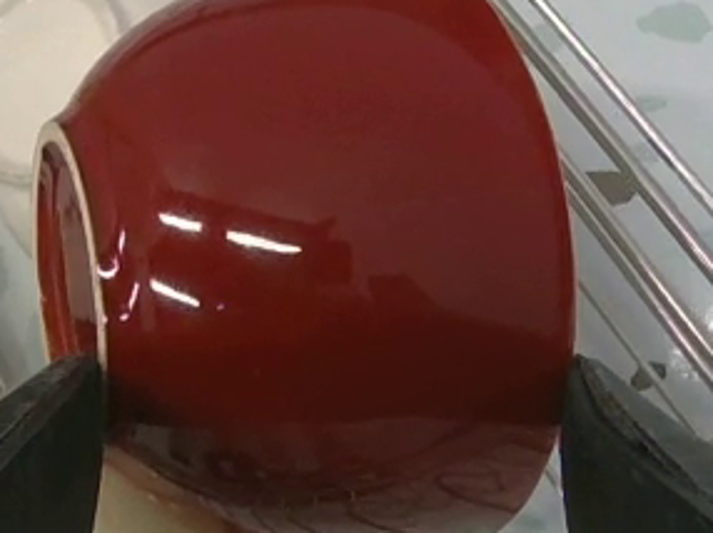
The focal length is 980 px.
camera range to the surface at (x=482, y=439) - 0.139 m.
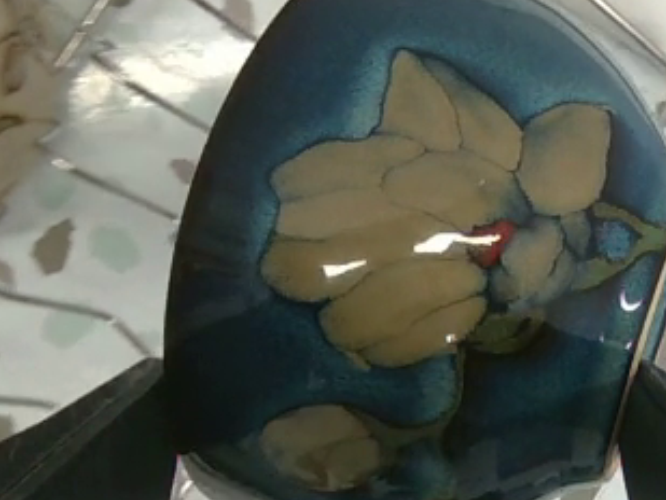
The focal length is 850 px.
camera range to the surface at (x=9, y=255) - 0.301 m.
